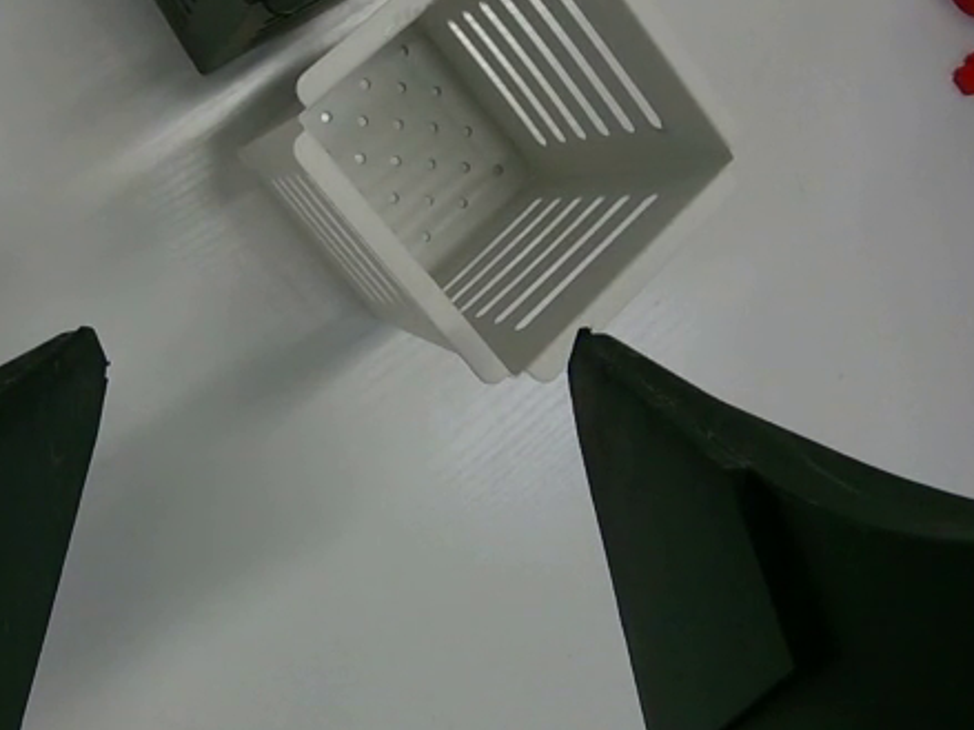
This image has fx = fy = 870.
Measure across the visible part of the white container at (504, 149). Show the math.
Actual size ≈ 8.4 cm
Edges: (387, 6), (635, 293)
Apparent size = sqrt((635 - 387)^2 + (293 - 6)^2) = 379 px
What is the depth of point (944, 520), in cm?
6.7
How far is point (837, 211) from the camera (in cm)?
33.6
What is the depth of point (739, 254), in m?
0.325
